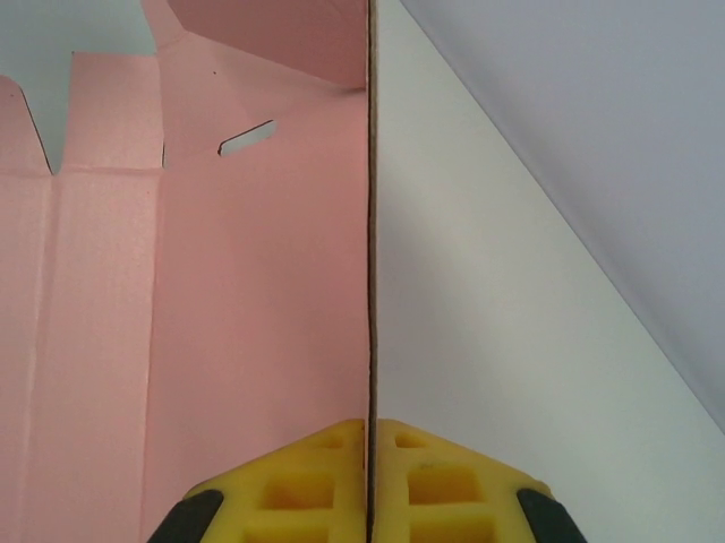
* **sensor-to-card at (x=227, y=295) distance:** 0.162m
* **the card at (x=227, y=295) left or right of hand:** Left
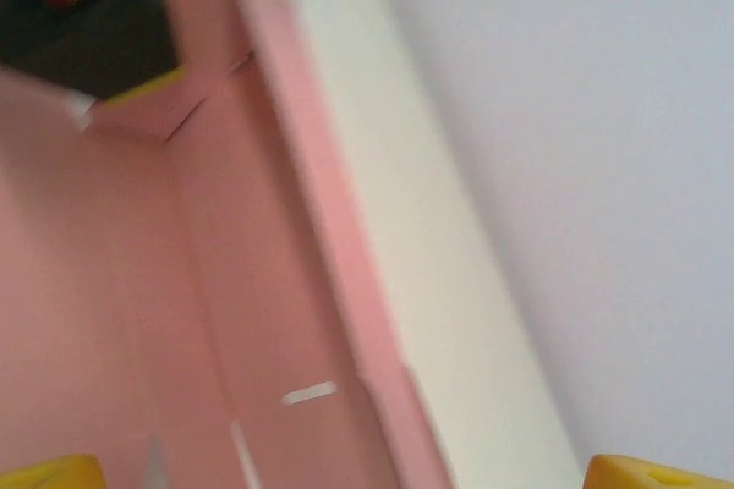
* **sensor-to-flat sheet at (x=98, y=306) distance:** 0.214m
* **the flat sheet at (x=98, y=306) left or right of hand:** Left
